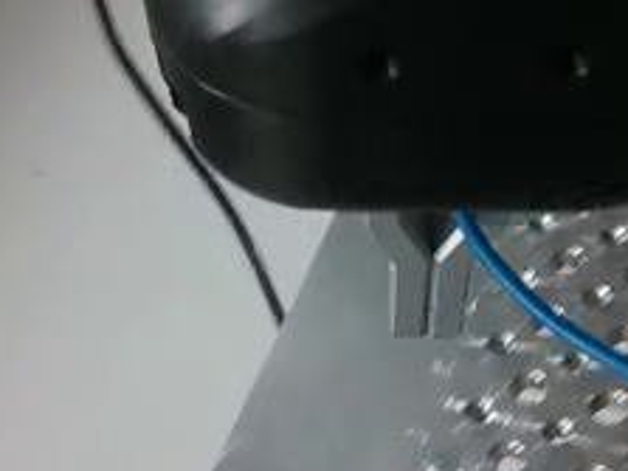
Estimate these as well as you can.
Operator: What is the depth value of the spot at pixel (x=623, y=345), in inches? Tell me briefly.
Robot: About 8.4 inches.
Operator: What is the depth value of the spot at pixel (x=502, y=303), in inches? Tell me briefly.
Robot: About 9.1 inches.
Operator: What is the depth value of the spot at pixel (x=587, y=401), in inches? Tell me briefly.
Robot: About 8.2 inches.
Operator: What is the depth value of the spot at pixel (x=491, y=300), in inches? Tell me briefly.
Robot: About 9.1 inches.
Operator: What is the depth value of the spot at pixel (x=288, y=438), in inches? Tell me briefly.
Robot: About 8.8 inches.
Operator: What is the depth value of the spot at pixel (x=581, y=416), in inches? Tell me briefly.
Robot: About 8.1 inches.
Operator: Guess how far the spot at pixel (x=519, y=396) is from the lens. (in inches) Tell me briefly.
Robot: 8.4 inches or so.
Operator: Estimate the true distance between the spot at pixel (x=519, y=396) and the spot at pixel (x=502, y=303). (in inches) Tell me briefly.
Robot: My estimate is 1.1 inches.
